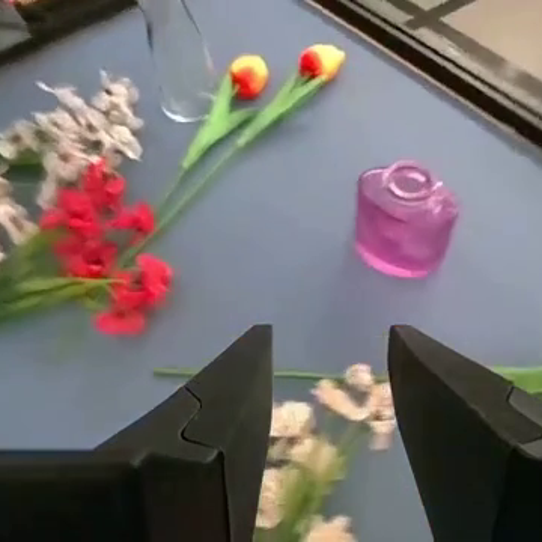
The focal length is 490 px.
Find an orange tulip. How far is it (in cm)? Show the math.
Location: (249, 68)
Endpoints: (244, 56), (256, 97)
Apparent size = sqrt((256 - 244)^2 + (97 - 56)^2) = 43 px
Physical size ≈ 3.8 cm
Depth = focal length * physical size / apparent size = 490 * 3.8 / 43 = 43.3 cm
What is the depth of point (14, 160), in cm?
40.9
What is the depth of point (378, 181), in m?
0.326
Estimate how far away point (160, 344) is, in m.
0.344
